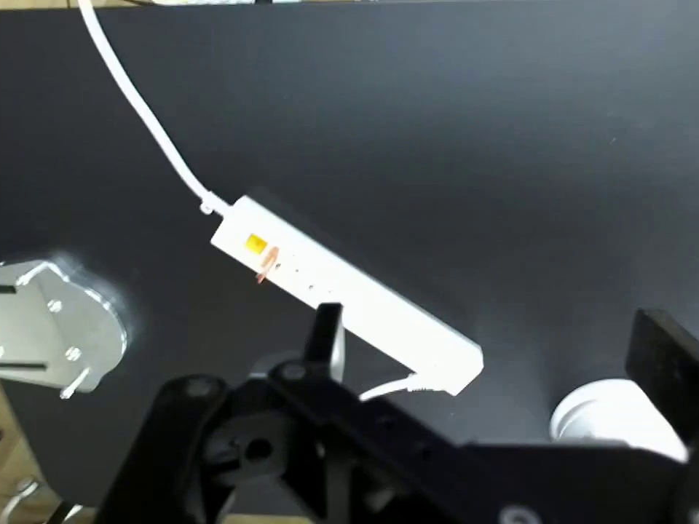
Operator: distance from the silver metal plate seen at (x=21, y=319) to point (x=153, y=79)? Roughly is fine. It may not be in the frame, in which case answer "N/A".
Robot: approx. 34 cm
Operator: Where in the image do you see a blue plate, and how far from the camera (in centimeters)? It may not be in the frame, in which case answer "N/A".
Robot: N/A
